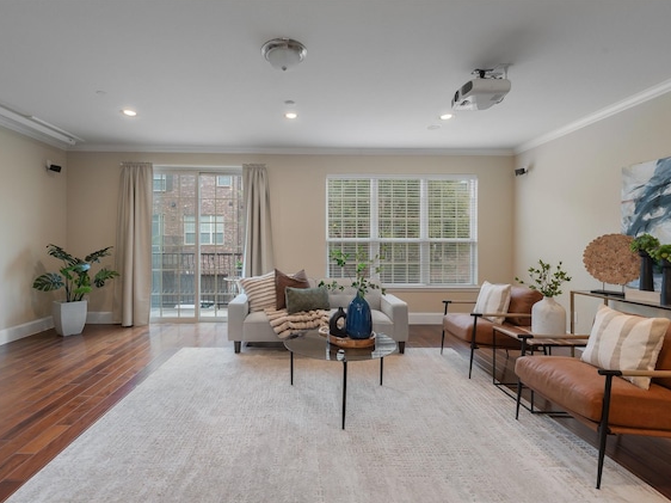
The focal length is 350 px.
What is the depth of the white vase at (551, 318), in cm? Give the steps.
Edge pixels: (548, 297), (548, 335)
Real size ≈ 31.4 cm
Size in the image = 335 - 297 = 38 px
Distance = focal length × real size / size in the image = 350 × 31.4 / 38 = 289.2 cm
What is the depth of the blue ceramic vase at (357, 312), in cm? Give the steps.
Edge pixels: (359, 292), (359, 339)
Real size ≈ 37.5 cm
Size in the image = 339 - 292 = 47 px
Distance = focal length × real size / size in the image = 350 × 37.5 / 47 = 279.3 cm
